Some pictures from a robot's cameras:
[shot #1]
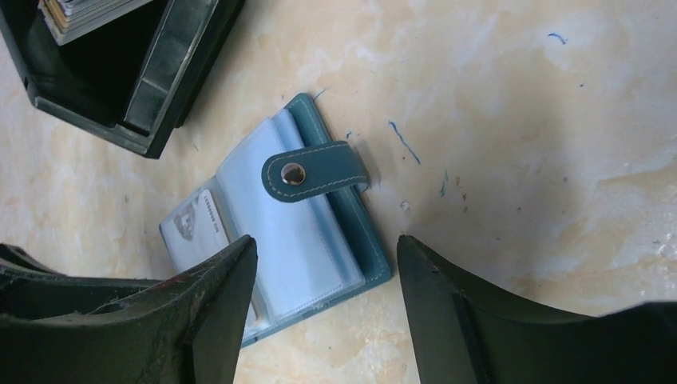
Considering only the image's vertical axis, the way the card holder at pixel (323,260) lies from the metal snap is down.
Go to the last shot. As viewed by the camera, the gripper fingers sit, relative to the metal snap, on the right.
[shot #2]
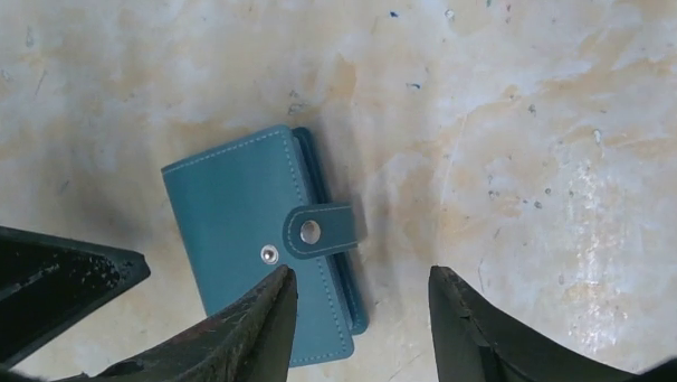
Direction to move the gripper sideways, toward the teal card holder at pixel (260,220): left.
